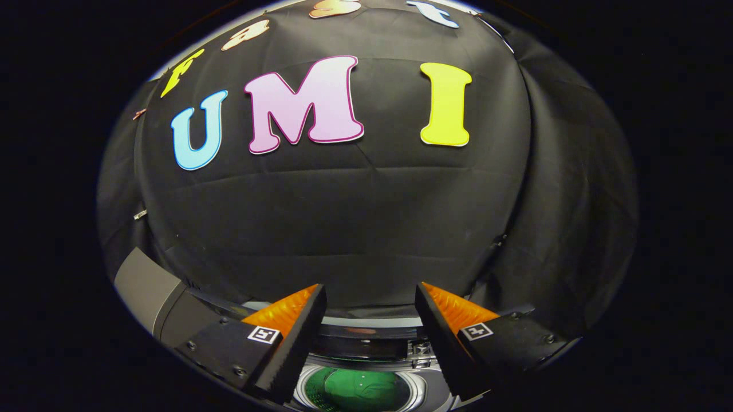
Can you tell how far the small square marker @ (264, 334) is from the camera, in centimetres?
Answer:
6.1
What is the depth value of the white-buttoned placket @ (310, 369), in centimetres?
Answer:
Not visible.
